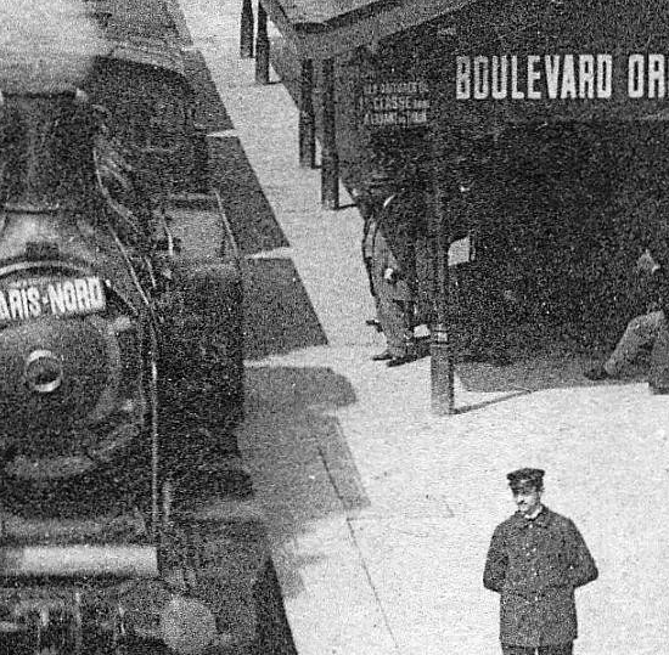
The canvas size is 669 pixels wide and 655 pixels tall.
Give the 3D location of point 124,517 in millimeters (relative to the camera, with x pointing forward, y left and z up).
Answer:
(9298, 1022, -925)

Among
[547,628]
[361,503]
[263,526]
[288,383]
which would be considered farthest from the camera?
[288,383]

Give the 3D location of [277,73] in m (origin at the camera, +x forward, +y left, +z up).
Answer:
(23.89, 0.71, 3.18)

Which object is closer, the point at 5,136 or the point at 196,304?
the point at 5,136

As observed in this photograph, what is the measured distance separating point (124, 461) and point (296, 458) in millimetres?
3246

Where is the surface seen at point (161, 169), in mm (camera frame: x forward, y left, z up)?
(11849, 1076, 982)

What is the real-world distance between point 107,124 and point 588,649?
4020mm

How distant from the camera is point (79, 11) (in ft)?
41.6

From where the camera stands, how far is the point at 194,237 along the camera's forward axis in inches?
456

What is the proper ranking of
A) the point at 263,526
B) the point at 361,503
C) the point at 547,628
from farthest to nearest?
the point at 361,503 → the point at 263,526 → the point at 547,628

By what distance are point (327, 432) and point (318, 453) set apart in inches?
17.2

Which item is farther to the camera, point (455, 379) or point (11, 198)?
point (455, 379)

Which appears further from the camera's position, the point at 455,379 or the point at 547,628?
the point at 455,379

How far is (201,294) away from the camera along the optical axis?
11.0 metres

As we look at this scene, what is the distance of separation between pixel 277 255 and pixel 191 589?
820 centimetres

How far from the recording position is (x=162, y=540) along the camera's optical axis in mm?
9248

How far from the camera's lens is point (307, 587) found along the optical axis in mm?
10471

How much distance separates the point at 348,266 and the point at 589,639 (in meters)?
7.43

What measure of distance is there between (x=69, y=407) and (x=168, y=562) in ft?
3.06

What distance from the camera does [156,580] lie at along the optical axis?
29.7 ft

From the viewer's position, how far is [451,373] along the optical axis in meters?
13.3

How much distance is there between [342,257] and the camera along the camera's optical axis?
1707 cm

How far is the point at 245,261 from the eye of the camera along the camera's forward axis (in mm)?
16781
